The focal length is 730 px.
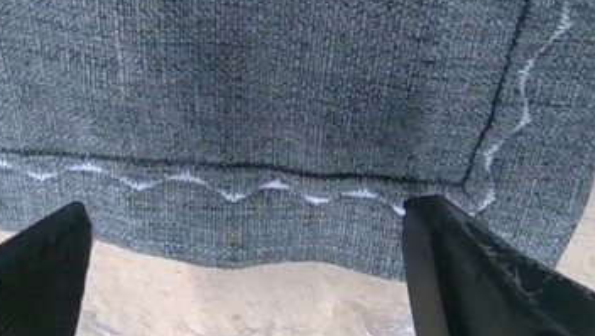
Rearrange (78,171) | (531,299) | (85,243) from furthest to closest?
1. (78,171)
2. (85,243)
3. (531,299)

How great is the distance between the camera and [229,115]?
0.502 feet

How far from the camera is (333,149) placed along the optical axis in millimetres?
156

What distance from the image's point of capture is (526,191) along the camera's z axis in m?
0.160

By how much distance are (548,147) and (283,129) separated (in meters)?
0.055

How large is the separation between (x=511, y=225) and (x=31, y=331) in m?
0.104

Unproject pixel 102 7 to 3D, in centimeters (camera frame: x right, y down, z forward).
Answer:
(-3.7, -3.1, 13.6)

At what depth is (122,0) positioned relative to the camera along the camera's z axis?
0.443 ft

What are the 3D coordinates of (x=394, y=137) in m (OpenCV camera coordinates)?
(0.020, -0.007, 0.153)

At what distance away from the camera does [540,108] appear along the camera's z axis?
145mm

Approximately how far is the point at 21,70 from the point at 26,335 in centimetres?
5.9

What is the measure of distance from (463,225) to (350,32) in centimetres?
4.1

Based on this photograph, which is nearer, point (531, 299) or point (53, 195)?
point (531, 299)

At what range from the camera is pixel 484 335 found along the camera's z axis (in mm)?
110

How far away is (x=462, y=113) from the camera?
0.482ft

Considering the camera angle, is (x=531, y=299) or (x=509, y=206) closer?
(x=531, y=299)

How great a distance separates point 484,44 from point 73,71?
0.082 meters

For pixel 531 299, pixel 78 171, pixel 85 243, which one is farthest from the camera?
pixel 78 171

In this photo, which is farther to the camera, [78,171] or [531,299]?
[78,171]

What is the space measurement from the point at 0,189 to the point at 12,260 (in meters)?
0.067

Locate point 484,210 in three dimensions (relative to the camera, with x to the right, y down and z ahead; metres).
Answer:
(0.042, 0.009, 0.164)

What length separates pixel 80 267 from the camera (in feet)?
0.469

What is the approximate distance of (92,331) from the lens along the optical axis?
8.18 inches
